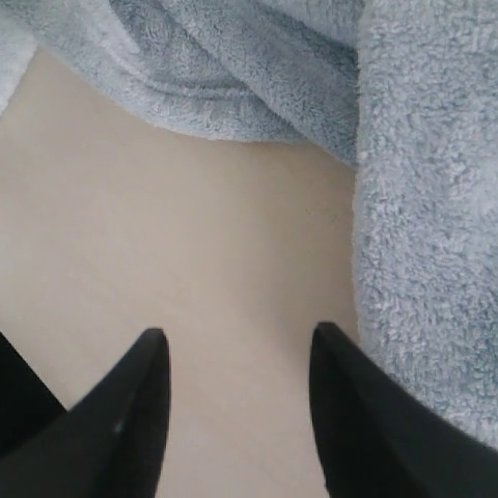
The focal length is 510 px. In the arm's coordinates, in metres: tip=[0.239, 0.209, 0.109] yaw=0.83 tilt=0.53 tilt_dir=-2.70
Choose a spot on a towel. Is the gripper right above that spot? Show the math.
Towel: at (443, 95)
Spot straight below the gripper: (359, 265)
Offset right in the image ~ 0.032 m
Offset up in the image ~ 0.067 m
Image right, in the arm's axes = (cos(yaw), sin(yaw)) = (cos(0.83), sin(0.83)) = (0.675, 0.738)
Image up, in the arm's axes = (-sin(yaw), cos(yaw)) = (-0.738, 0.675)
Move = offset right * image right + offset up * image up = 0.032 * (0.675, 0.738) + 0.067 * (-0.738, 0.675) = (-0.028, 0.069) m
Goal = tip + move = (0.239, 0.209) + (-0.028, 0.069) = (0.211, 0.278) m
Distance to move = sqrt((-0.028)**2 + 0.069**2) = 0.074 m
Lined up (within 0.02 m)? 0.074 >= 0.02, so no
